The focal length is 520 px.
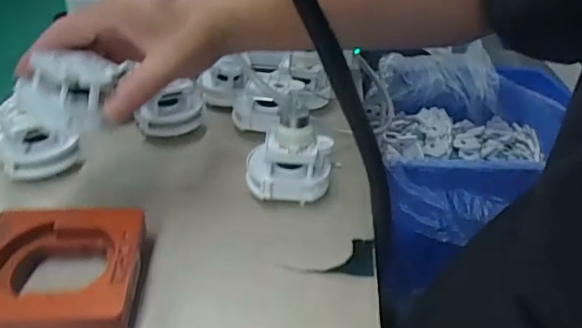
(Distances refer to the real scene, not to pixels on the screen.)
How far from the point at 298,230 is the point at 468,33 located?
0.207 metres

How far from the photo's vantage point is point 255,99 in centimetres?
50.2

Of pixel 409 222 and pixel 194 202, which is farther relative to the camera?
pixel 409 222

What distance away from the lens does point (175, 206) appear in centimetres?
42.5

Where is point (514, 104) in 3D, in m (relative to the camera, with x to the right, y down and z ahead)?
(0.496, -0.133, 1.160)

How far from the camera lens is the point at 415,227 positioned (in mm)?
841

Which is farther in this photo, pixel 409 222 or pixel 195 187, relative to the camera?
pixel 409 222

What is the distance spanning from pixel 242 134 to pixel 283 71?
8.4 centimetres

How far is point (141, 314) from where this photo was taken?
0.335m

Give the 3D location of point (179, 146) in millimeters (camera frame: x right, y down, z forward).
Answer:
(-106, -16, 497)

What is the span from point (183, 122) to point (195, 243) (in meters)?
0.149

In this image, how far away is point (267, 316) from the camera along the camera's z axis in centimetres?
34.3

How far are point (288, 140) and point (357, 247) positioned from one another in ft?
0.335

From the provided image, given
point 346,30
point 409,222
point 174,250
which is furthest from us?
point 409,222

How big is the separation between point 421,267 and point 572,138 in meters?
0.660

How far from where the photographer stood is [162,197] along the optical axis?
1.414 feet

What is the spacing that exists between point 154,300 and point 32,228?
0.098m

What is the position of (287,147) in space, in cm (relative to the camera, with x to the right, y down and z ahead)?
(-0.3, -1.3, 41.5)

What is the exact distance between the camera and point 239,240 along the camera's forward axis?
39.9cm

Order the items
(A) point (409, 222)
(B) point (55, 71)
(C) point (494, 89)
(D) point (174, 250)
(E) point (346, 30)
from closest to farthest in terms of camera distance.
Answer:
(B) point (55, 71), (D) point (174, 250), (E) point (346, 30), (A) point (409, 222), (C) point (494, 89)

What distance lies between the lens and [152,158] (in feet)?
1.571

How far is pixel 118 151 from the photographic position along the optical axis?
0.486 meters

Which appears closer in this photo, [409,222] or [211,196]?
[211,196]
